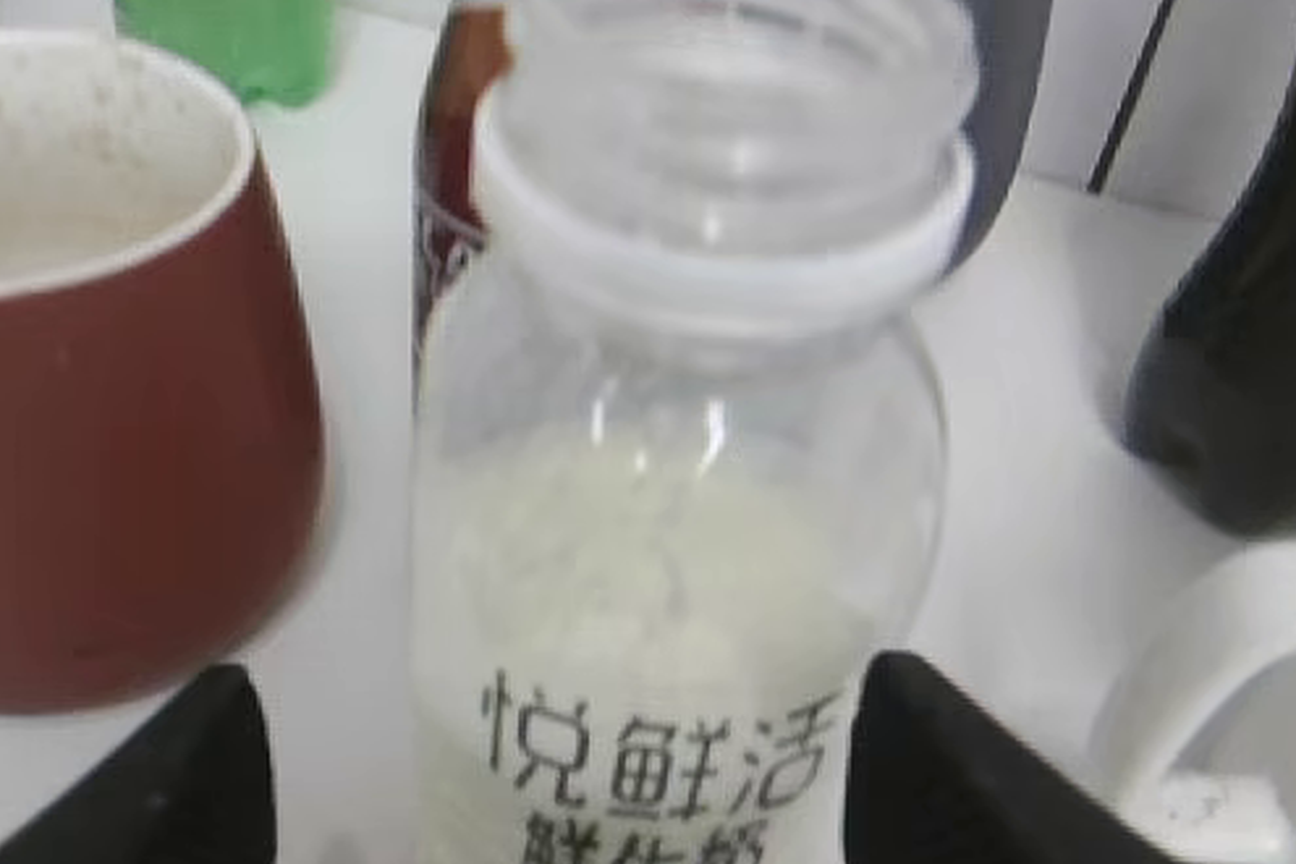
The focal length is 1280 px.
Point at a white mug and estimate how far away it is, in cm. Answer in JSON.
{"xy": [1252, 737], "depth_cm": 18.9}
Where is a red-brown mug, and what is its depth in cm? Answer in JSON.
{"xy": [32, 454], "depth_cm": 16.8}
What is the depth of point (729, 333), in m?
0.10
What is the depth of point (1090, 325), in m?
0.32
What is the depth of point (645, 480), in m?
0.11
